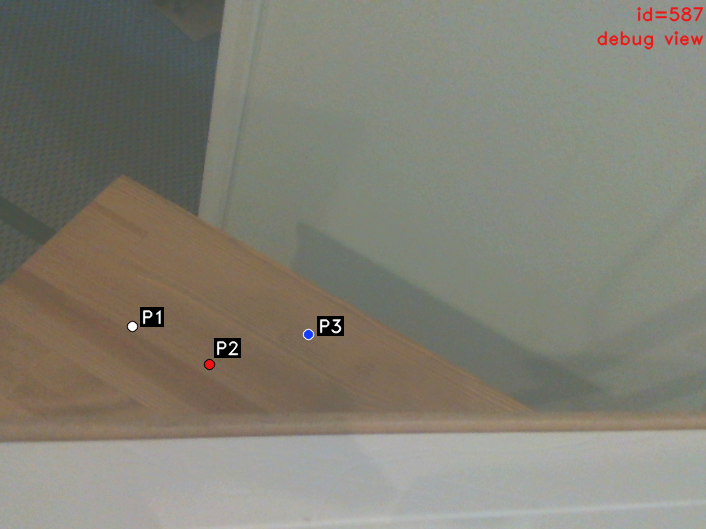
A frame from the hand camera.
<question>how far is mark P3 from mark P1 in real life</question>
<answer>5.8 inches.</answer>
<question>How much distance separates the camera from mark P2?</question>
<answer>21.6 inches.</answer>
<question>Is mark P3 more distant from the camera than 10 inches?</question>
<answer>Yes.</answer>
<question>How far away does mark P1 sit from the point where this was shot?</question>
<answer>21.6 inches.</answer>
